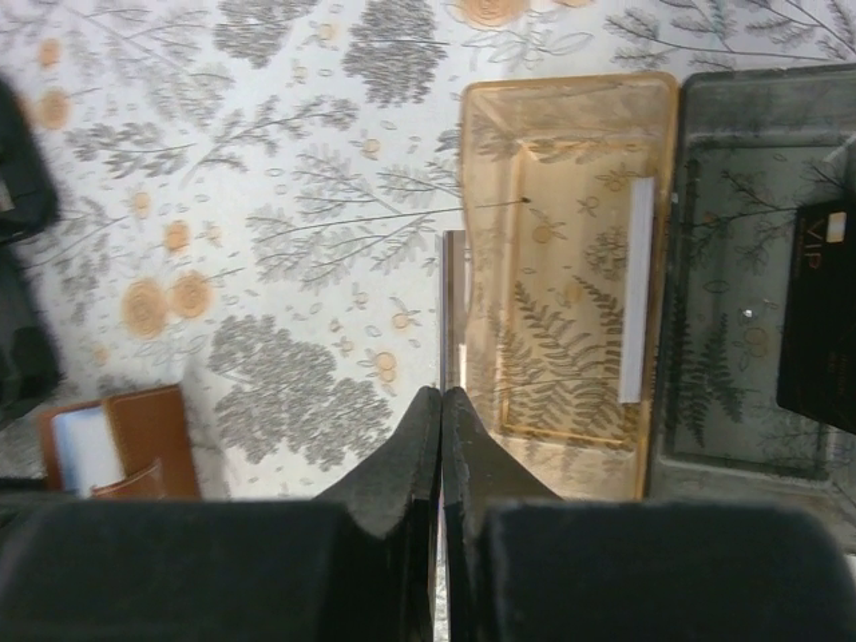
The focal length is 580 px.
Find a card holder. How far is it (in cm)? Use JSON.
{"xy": [146, 421], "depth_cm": 33.7}
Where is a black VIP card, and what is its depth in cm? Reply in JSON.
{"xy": [828, 361], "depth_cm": 21.8}
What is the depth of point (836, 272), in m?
0.217
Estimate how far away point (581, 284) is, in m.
0.279
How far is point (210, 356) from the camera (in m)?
0.361
